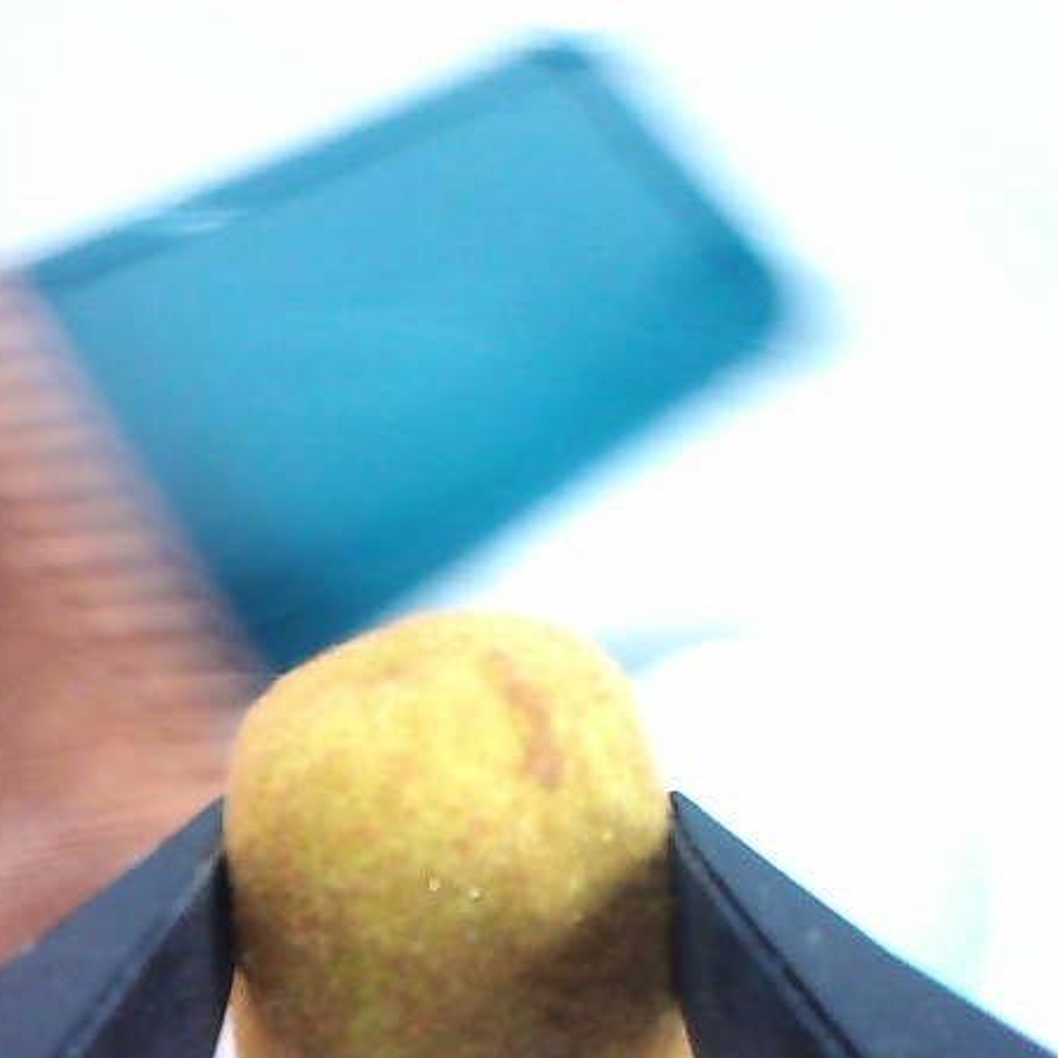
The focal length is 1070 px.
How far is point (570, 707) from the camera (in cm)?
10.8
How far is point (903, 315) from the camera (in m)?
0.41
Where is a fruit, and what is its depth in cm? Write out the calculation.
Location: (449, 804)
Edges: (233, 887), (667, 867)
Span in the image = √((667 - 233)² + (887 - 867)²) = 434 px
True span ≈ 4.3 cm
Distance = focal length · true span / span in the image = 1070 · 4.3 / 434 = 10.6 cm
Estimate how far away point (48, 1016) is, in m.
0.08
